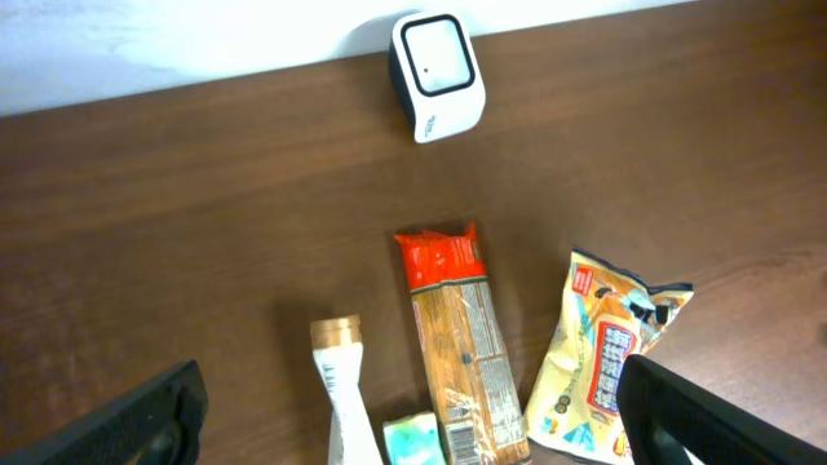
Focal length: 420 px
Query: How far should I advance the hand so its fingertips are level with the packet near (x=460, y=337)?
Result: 26.0 cm
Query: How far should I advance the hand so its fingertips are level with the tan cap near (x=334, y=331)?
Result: 23.8 cm
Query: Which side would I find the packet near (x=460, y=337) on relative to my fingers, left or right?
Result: right
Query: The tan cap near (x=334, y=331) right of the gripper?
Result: no
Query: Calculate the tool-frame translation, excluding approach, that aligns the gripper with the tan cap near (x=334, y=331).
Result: left: 7.5 cm / down: 18.0 cm
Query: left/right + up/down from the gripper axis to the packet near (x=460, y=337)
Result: right: 4.5 cm / down: 20.6 cm
